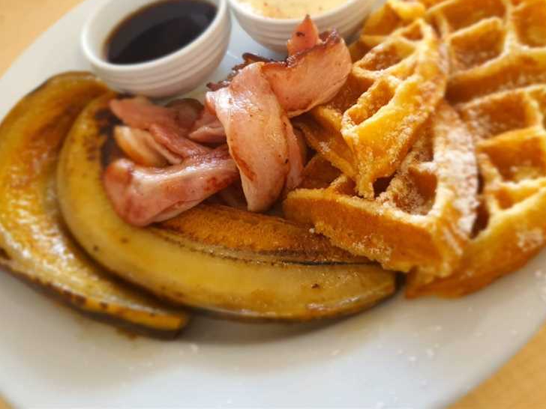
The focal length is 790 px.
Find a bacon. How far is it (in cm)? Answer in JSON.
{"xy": [254, 135], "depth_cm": 33.6}
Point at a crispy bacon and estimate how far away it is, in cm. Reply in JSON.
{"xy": [229, 122], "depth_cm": 33.6}
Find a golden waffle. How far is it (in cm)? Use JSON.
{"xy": [400, 203], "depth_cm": 31.7}
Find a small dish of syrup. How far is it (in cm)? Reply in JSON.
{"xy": [160, 34], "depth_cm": 41.4}
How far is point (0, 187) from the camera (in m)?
0.355
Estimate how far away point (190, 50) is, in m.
0.390
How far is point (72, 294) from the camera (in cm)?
31.8
